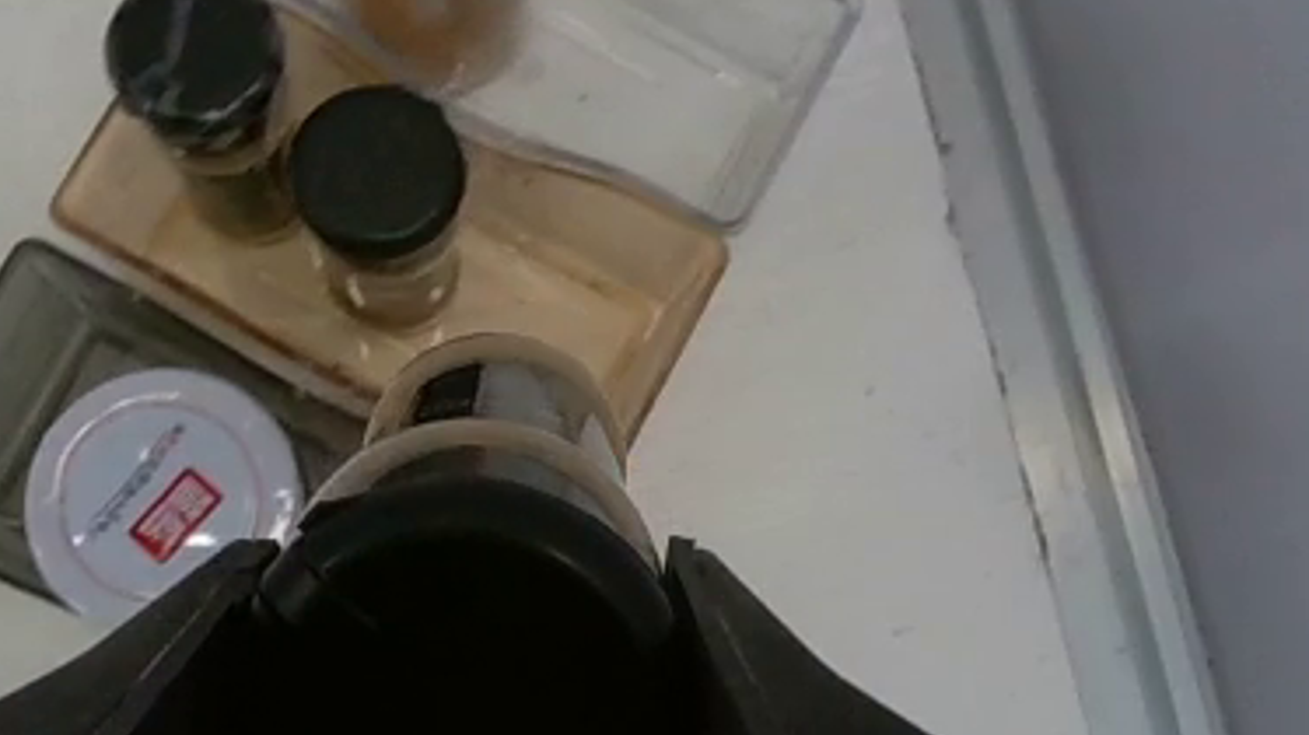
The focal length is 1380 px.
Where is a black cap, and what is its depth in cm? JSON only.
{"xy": [376, 162], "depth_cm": 31.3}
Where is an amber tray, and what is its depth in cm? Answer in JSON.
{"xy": [572, 260], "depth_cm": 41.9}
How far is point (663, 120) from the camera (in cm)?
43.2
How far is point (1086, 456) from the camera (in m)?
0.45
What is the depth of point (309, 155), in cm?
31.3
